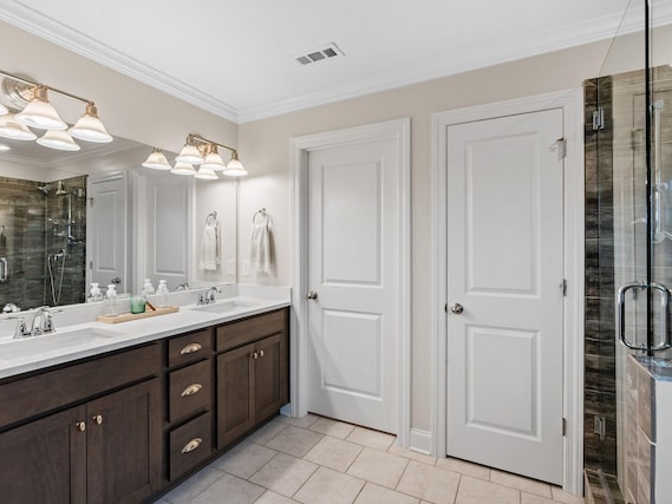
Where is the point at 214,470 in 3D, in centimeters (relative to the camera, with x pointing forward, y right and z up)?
(202, -70, -125)

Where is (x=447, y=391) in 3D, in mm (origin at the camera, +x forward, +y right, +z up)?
(2126, 680, -852)

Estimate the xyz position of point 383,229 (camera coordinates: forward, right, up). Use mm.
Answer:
(2386, 325, 153)

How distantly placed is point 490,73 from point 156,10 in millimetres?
1778

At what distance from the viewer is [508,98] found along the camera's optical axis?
1958mm

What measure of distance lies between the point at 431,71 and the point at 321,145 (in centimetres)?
87

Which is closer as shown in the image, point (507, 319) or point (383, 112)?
point (507, 319)

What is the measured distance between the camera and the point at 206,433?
195 centimetres

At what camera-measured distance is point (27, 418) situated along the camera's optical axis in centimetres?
126

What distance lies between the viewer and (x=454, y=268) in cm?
211

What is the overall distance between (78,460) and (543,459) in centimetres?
223

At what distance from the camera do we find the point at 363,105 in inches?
94.3

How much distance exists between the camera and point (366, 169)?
244cm

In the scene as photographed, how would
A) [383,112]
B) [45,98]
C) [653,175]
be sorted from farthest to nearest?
[383,112]
[45,98]
[653,175]

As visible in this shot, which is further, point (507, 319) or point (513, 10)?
point (507, 319)

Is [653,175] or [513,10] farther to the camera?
[513,10]

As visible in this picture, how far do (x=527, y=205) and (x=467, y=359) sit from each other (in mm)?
952

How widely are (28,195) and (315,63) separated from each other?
1.70 metres

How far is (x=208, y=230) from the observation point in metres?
2.76

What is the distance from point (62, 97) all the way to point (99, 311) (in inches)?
45.8

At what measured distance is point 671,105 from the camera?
1.38m

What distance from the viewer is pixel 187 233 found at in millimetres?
2586

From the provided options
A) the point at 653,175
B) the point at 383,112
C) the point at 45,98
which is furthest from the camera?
the point at 383,112
